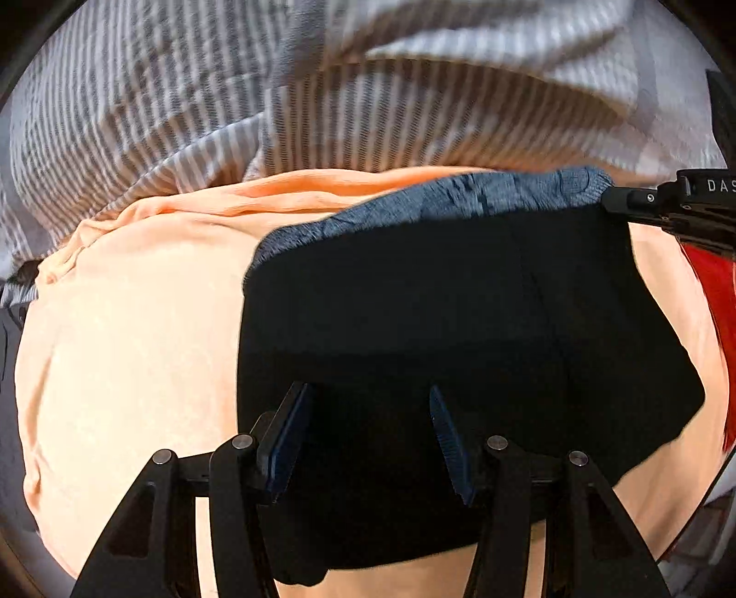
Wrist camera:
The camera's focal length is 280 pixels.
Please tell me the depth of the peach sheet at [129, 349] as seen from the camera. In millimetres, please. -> About 174 mm
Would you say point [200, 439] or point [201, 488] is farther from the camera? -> Point [200, 439]
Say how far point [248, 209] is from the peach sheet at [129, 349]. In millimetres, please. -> About 161 mm
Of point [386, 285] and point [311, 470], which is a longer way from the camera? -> Point [386, 285]
